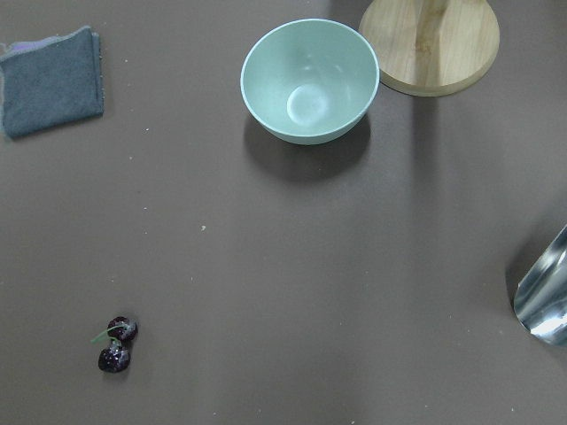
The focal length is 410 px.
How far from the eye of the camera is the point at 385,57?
0.443 m

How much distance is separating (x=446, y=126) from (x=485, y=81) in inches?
2.66

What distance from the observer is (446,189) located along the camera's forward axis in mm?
403

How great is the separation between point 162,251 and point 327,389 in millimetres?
209

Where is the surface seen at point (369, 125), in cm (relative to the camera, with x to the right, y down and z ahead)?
(9.0, -9.1, 43.3)

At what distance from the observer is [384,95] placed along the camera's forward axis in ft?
1.450

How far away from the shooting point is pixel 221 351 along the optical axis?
38.4cm

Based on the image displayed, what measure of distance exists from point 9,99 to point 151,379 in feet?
1.219

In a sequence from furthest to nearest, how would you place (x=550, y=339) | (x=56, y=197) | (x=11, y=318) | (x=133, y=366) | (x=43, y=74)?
1. (x=43, y=74)
2. (x=56, y=197)
3. (x=11, y=318)
4. (x=133, y=366)
5. (x=550, y=339)

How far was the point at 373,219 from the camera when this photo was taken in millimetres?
403

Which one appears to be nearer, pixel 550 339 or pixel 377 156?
pixel 550 339

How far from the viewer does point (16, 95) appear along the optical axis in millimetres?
490

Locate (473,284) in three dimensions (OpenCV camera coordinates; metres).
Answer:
(0.173, 0.067, 0.374)

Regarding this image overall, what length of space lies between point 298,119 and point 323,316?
0.204 meters

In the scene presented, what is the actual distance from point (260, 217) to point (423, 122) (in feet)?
0.644

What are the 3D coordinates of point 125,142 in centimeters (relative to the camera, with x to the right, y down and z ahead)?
(-18.0, -7.7, 46.3)

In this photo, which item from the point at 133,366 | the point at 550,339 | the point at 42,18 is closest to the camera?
the point at 550,339

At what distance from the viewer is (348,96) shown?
42.9 centimetres

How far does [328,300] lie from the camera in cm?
38.6

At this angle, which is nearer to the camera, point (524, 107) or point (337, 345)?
point (337, 345)

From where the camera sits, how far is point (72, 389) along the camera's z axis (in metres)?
0.390

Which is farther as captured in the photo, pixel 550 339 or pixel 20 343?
pixel 20 343

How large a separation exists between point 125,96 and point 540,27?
47.3 cm
